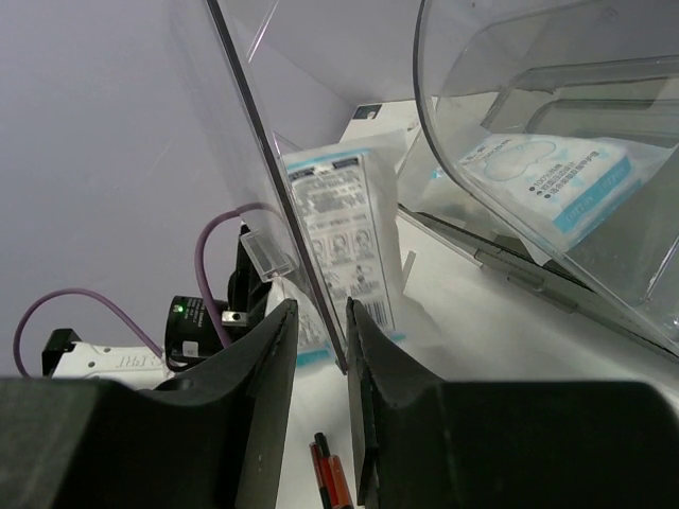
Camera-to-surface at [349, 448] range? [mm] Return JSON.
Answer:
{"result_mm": 520}
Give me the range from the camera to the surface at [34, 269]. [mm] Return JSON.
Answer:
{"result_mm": 816}
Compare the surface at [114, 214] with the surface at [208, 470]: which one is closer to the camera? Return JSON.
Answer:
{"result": "surface at [208, 470]"}
